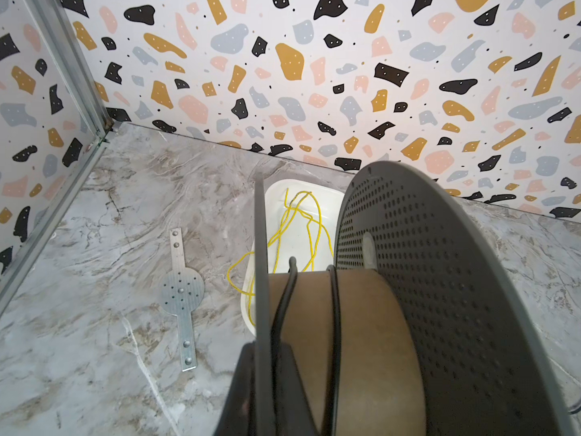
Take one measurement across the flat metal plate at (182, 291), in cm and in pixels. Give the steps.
Real span ≈ 5.7 cm
Edges: (162, 297), (201, 301)
Apparent span = √((201 − 162)² + (301 − 297)²) = 39 px
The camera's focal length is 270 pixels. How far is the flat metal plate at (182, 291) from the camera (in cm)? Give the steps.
Depth = focal length × real span ÷ apparent span = 270 × 5.7 ÷ 39 = 39.5 cm
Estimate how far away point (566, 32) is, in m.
0.354
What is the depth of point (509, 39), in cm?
36.9
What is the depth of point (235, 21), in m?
0.396
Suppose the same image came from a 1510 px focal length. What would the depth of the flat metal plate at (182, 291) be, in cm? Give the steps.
Depth = focal length × real span ÷ apparent span = 1510 × 5.7 ÷ 39 = 220.7 cm
